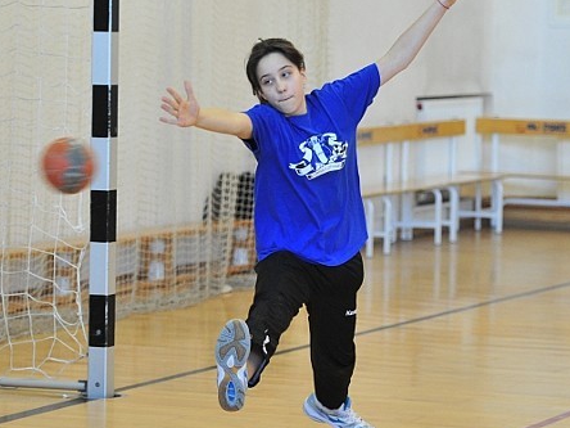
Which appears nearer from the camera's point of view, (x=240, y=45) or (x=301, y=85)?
(x=301, y=85)

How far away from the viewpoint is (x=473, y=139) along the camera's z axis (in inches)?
935

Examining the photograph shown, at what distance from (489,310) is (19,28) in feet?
10.9

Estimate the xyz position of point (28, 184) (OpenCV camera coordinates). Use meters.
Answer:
(-1.36, -0.16, 13.18)

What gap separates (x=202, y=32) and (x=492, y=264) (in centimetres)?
421

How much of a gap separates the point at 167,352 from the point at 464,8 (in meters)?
11.6

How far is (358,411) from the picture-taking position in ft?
30.8

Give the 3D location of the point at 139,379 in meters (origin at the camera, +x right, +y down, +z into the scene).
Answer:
(-0.62, 0.71, 10.65)

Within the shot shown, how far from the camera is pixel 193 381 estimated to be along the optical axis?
1059 cm

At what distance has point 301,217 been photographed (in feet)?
26.1

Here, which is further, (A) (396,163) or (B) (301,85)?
(A) (396,163)

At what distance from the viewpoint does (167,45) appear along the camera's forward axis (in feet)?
48.5

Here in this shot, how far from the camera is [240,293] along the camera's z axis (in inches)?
622

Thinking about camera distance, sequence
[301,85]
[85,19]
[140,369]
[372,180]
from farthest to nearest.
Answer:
1. [372,180]
2. [85,19]
3. [140,369]
4. [301,85]

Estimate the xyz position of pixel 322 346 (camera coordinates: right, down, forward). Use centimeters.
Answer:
(13, 44, 825)

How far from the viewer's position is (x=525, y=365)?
11323 mm

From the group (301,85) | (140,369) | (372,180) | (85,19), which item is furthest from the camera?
(372,180)

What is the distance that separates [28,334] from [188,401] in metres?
3.01

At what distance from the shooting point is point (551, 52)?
932 inches

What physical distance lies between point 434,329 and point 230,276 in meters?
3.16

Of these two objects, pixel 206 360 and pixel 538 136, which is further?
pixel 538 136

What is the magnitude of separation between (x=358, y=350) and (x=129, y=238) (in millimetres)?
2702

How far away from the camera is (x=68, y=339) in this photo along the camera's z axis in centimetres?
1251
